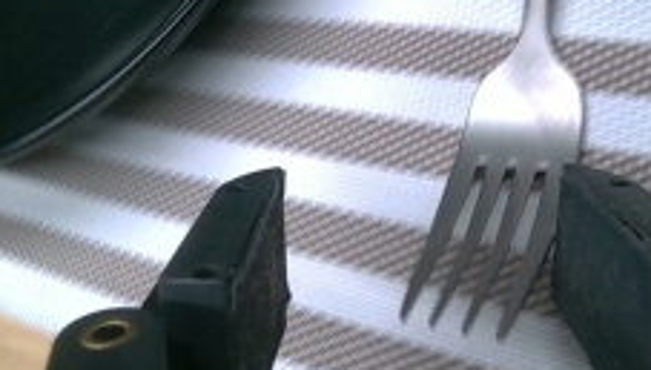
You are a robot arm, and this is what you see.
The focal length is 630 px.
Please report the distance between the lens and the fork seen at column 511, row 130. (in centimetres)
about 12.5 centimetres
Which is the more distant of the point at column 517, row 259 and the point at column 351, row 147?
the point at column 351, row 147
distance from the point at column 400, row 248 to the fork seen at column 511, row 130? (in centimetres)
about 3.3 centimetres
Say which is nearer to the lens: the point at column 141, row 136 or the point at column 632, row 345.
the point at column 632, row 345
Estimate how far from the lens the point at column 184, row 228 is. (in centimetres)
about 15.8 centimetres
